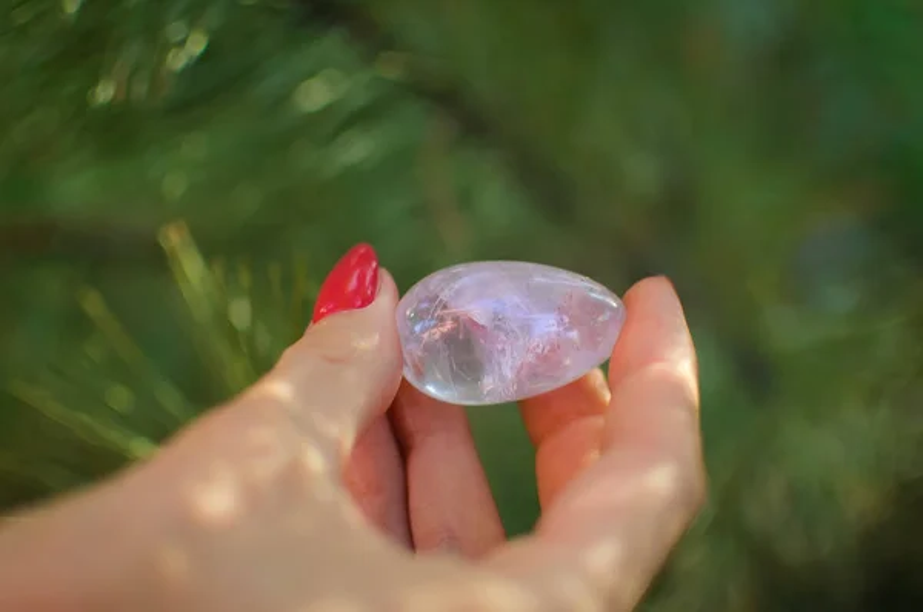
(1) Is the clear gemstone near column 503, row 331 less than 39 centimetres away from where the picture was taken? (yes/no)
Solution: Yes.
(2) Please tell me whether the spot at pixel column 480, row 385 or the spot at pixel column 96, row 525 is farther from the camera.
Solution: The spot at pixel column 480, row 385.
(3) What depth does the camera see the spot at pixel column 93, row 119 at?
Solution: Approx. 24.5 centimetres.
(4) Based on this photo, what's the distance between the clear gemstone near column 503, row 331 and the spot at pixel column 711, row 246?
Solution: Approx. 5.9 centimetres.
